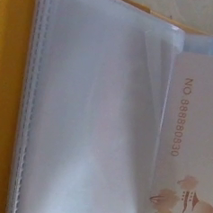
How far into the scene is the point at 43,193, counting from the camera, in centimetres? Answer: approx. 9.4 cm
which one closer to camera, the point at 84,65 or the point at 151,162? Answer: the point at 84,65
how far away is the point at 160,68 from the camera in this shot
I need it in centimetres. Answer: approx. 12.1 cm
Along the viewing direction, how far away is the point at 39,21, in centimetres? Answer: approx. 9.1 cm
